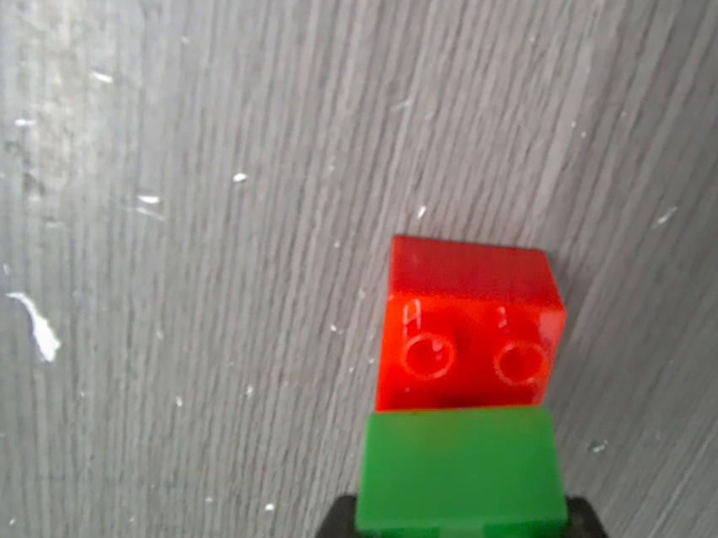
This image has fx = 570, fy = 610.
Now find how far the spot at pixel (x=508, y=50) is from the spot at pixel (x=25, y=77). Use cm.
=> about 8.0 cm
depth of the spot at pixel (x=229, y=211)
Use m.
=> about 0.114 m
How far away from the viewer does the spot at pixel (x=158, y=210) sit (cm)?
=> about 11.5 cm
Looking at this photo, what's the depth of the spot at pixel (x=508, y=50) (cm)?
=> about 9.2 cm
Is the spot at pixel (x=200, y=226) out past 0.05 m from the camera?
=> yes
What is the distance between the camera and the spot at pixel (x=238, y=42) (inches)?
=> about 3.8 in
